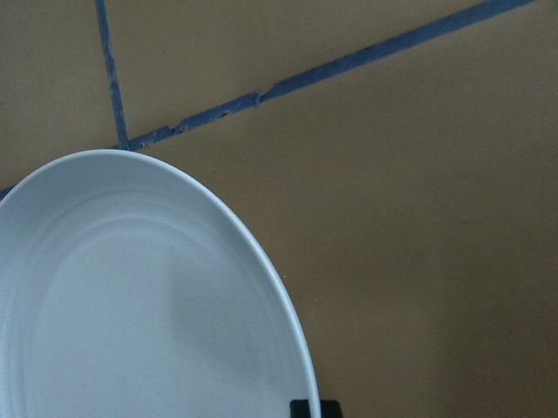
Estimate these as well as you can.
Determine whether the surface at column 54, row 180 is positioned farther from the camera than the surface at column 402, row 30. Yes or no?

No.

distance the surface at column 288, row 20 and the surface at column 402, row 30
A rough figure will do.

3 inches.

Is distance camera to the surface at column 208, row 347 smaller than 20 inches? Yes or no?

Yes.

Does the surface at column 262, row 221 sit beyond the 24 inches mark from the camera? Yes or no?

No.

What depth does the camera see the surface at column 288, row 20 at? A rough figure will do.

11 inches.

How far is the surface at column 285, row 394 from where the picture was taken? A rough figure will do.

6 inches.

